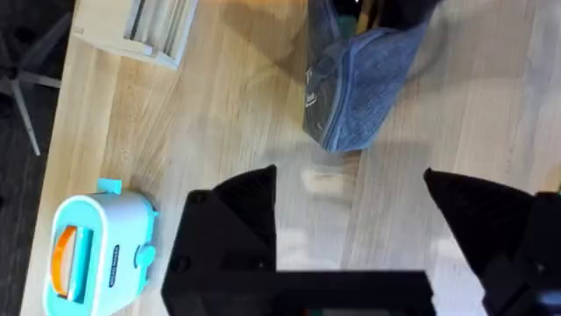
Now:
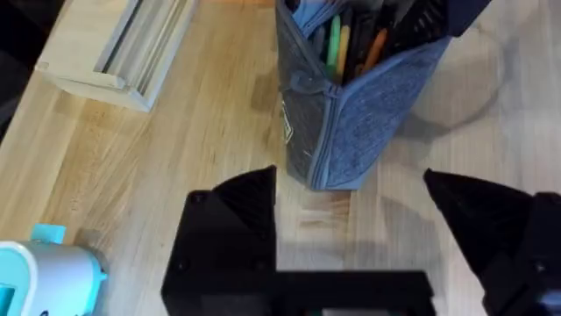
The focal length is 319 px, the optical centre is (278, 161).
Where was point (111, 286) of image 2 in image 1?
[163, 221]
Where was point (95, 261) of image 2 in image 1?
[147, 203]
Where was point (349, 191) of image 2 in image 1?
[359, 150]
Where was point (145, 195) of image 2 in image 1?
[181, 148]
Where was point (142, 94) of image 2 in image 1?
[169, 54]
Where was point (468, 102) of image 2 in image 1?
[493, 56]
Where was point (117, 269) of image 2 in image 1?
[165, 209]
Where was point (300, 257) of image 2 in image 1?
[313, 205]
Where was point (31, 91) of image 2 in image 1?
[72, 49]
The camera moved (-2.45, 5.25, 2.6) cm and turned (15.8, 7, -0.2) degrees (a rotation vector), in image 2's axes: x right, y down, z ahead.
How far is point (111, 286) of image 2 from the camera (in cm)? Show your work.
Same point in image 1: (163, 221)
Lens distortion: small
With the camera's turn undone = (163, 221) rotated by (-15.8, -7, 0.2) degrees = (101, 326)
Disparity in y = 326 - 286 = 40 px
Pixels from centre = 326 - 161 = 165 px
Depth = (focal length × move down - pixels from centre × move ahead) / disparity = (319 × 5.25 - 165 × 2.6) / 40 = (1674.75 - 429) / 40 = 1245.75 / 40 = 31.1 cm
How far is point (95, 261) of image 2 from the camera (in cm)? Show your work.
Same point in image 1: (147, 203)
Lens distortion: small
With the camera's turn undone = (147, 203) rotated by (-15.8, -7, 0.2) degrees = (85, 304)
Disparity in y = 304 - 261 = 43 px
Pixels from centre = 304 - 161 = 143 px
Depth = (focal length × move down - pixels from centre × move ahead) / disparity = (319 × 5.25 - 143 × 2.6) / 43 = (1674.75 - 371.8) / 43 = 1302.95 / 43 = 30.3 cm
